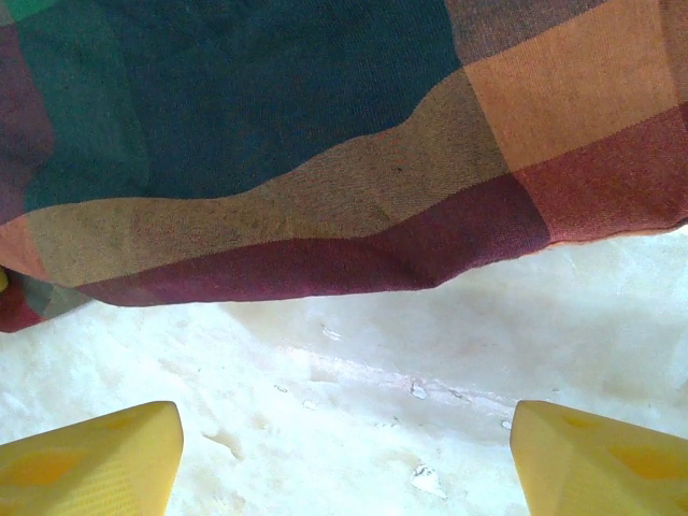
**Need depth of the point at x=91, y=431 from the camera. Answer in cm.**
7.5 centimetres

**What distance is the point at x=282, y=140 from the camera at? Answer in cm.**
16.0 centimetres

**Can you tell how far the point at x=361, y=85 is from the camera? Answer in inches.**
5.8 inches

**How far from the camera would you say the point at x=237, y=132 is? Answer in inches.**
6.6 inches

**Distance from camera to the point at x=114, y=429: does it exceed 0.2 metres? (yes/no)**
No

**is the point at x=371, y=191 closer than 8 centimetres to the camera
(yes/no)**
No

